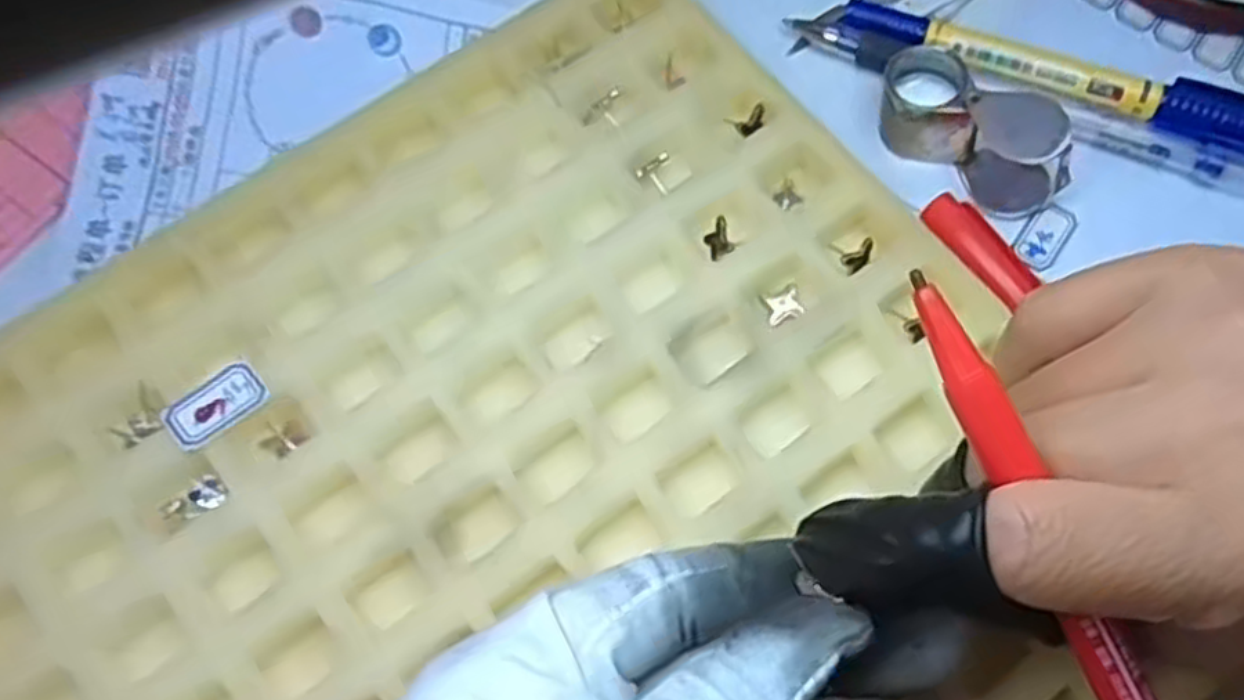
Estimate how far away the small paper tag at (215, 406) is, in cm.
23.4
